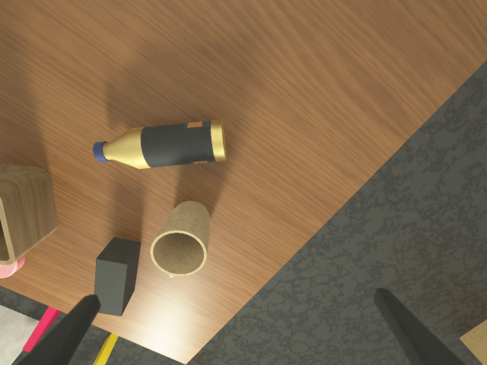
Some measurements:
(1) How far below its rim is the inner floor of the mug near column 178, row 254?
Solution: 0.10 m
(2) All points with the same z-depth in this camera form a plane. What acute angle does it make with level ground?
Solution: 21 deg
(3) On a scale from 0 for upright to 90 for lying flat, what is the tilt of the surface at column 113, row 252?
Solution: 0 deg
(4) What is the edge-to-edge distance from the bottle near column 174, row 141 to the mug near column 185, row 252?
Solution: 0.07 m
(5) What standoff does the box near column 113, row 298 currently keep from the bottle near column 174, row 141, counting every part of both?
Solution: 0.16 m
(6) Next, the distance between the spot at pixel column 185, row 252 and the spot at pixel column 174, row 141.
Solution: 0.19 m
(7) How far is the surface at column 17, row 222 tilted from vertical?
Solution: 0 deg
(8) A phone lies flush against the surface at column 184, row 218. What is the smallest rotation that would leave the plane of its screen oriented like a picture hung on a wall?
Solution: 2 deg
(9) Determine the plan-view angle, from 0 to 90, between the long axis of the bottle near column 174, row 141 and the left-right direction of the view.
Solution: 5 deg
